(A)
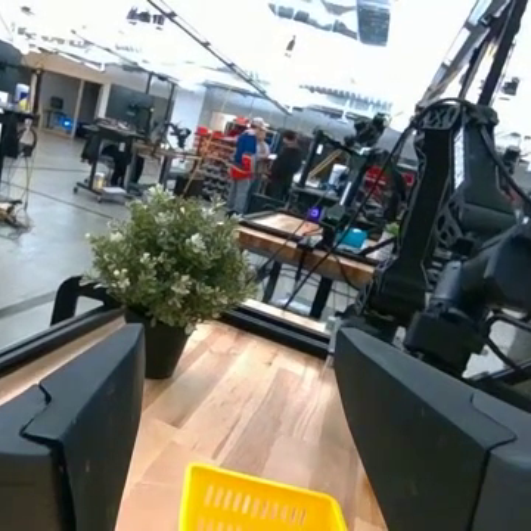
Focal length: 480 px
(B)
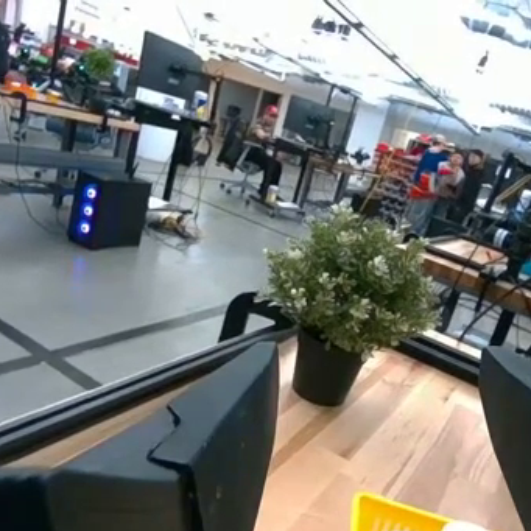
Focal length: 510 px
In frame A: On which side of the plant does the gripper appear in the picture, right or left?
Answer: right
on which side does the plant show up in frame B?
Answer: right
